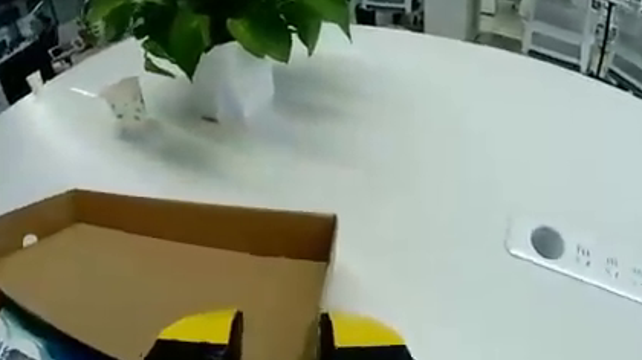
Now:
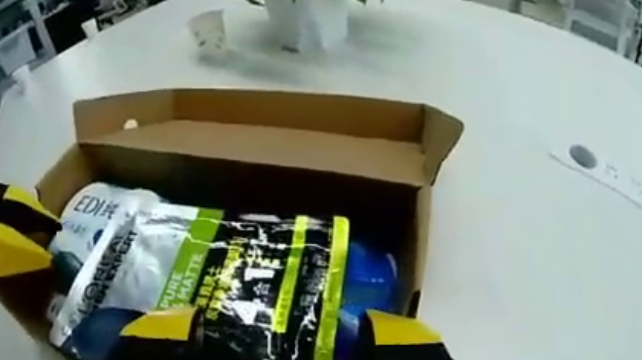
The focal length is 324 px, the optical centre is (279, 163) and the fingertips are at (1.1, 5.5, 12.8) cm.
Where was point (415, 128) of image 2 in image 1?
[321, 243]
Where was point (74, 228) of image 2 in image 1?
out of view
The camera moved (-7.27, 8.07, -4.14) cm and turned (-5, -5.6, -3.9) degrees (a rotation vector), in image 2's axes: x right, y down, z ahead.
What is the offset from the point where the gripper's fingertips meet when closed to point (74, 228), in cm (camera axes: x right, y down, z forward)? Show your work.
Same point in image 1: out of view, so can't triangulate
Estimated depth ~ 21.1 cm
Right of the camera ~ -16.0 cm
Down from the camera ~ 5.0 cm
From the fingertips = (right, down, depth) - fingertips = (-16.0, 5.0, 21.1) - (1.1, 5.5, 12.8) = (-17.1, -0.5, 8.3) cm
Is that point where the fingertips would close? no
